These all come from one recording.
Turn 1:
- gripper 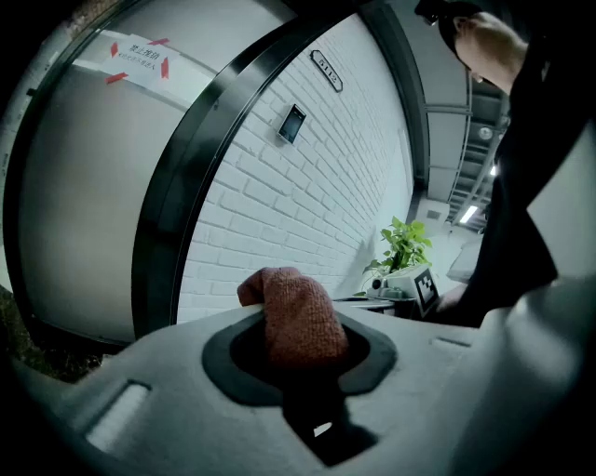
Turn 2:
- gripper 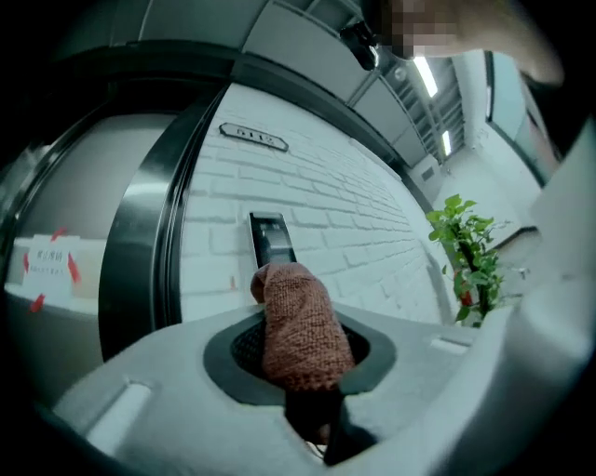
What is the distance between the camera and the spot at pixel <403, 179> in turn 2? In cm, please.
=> 257.0 cm
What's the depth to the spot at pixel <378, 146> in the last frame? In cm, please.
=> 219.1 cm
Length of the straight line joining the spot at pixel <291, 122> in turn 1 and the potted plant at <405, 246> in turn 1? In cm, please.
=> 137.9 cm
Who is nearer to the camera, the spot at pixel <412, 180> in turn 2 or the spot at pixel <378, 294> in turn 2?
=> the spot at pixel <378, 294> in turn 2
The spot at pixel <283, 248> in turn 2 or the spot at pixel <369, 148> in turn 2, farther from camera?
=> the spot at pixel <369, 148> in turn 2
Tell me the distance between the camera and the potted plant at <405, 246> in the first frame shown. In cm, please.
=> 115.7 cm
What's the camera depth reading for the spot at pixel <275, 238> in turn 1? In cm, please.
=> 56.0 cm
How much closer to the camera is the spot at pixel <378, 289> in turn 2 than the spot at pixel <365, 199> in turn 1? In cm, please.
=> 64.8 cm
